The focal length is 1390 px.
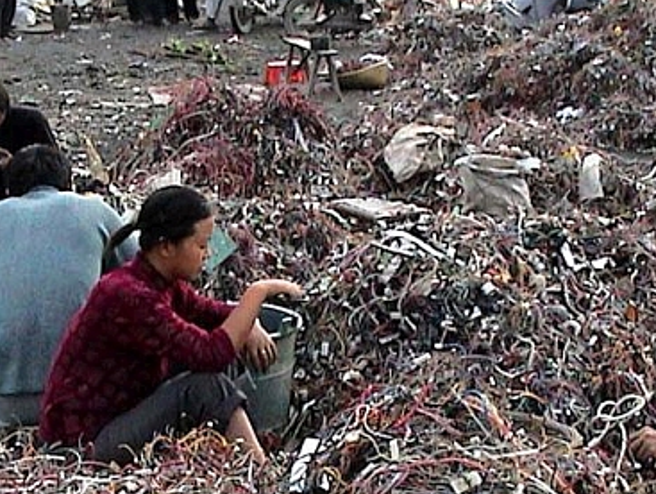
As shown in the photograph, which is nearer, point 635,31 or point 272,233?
point 272,233

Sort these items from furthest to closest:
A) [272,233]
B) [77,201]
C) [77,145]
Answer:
[77,145] → [272,233] → [77,201]

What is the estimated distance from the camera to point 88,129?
9.50m

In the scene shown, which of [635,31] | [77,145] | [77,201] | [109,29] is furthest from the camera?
[109,29]

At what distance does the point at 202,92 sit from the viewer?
8179 mm

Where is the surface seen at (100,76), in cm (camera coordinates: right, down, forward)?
(-191, -144, 1187)

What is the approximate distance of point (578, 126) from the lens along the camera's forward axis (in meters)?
9.16

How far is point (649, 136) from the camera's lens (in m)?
9.01

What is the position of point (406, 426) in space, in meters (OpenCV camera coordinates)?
(0.19, 0.44, 3.42)

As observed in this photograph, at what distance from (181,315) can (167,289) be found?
0.15 m

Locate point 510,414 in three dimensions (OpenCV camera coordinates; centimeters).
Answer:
(49, 45, 372)

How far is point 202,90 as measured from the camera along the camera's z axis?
819 cm

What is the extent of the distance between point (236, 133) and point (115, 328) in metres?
4.32

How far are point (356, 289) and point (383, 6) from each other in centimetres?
1059

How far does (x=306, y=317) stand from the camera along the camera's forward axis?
4829 millimetres

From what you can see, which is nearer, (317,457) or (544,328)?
(317,457)

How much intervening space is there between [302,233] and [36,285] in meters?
1.81

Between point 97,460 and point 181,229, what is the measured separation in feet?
2.19

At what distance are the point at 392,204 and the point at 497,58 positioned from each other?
4.72 m

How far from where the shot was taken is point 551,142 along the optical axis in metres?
7.95

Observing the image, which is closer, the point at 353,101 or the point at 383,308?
the point at 383,308

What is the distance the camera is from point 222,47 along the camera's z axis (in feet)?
45.1

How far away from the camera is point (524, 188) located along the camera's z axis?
6.67 metres
